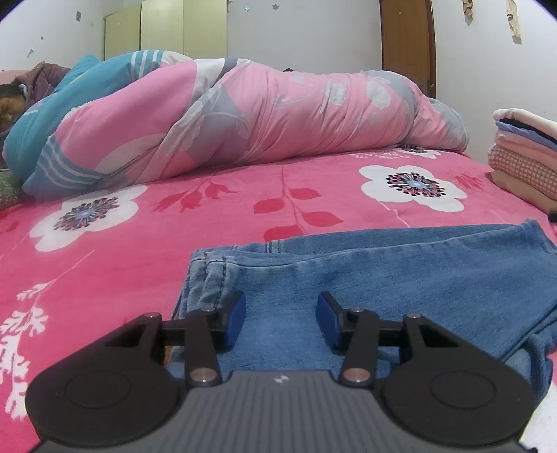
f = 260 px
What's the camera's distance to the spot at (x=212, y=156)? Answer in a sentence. From the lens, the spot at (x=212, y=156) is about 500 millimetres away.
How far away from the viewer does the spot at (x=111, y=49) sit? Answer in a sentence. The spot at (x=111, y=49) has a depth from the camera of 1329 millimetres.
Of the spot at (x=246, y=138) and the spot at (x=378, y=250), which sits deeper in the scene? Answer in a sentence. Of the spot at (x=246, y=138) and the spot at (x=378, y=250), the more distant from the viewpoint is the spot at (x=246, y=138).
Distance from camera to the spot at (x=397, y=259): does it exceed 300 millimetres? no
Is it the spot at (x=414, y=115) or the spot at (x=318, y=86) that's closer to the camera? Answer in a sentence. Weighing the spot at (x=414, y=115) against the spot at (x=318, y=86) for camera distance, the nearer is the spot at (x=318, y=86).
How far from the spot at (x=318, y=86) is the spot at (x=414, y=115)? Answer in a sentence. The spot at (x=414, y=115) and the spot at (x=318, y=86) are 416 millimetres apart.
